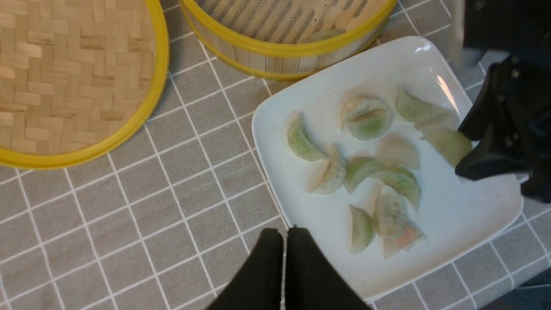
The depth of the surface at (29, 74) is 16.5 inches.
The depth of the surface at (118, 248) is 15.9 inches.
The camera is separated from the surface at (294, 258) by 3.8 inches.
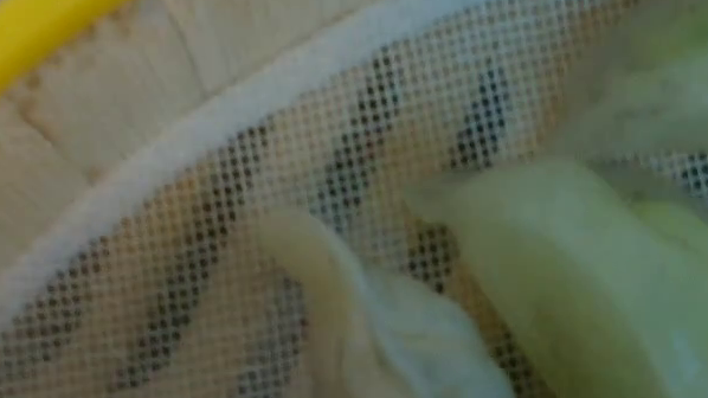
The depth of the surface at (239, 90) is 5.5 inches.
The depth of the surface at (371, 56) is 5.5 inches.
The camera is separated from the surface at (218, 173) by 5.4 inches.
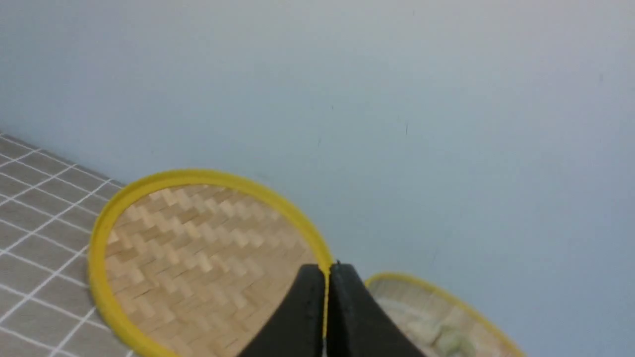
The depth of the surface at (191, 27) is 21.7 inches.
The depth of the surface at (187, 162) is 24.1 inches.
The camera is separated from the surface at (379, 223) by 25.3 inches.
